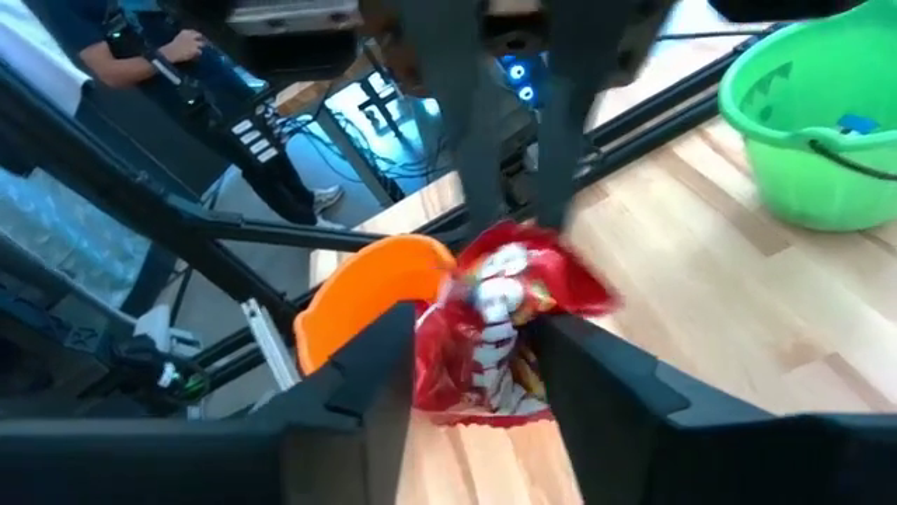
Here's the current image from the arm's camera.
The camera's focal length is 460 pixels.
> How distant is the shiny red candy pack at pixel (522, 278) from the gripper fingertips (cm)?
1.8 cm.
